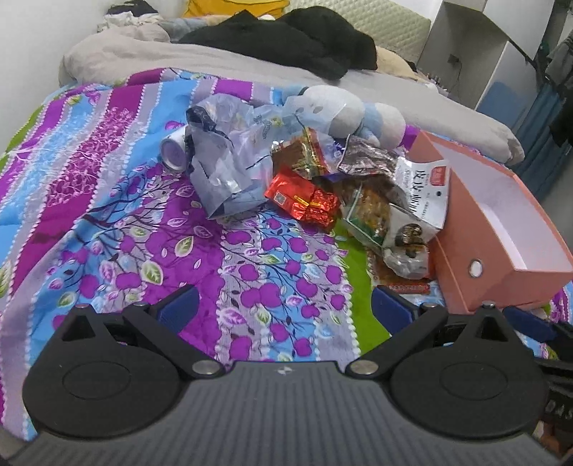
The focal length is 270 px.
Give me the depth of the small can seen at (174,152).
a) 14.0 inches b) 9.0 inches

a

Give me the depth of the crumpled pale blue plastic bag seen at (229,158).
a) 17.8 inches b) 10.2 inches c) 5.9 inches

b

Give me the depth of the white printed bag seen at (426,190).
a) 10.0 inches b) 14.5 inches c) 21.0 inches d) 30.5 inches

b

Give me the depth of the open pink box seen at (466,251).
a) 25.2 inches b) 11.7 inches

b

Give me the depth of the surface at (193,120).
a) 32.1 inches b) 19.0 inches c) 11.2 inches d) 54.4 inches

c

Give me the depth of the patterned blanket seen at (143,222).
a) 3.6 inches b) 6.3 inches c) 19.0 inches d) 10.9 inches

d

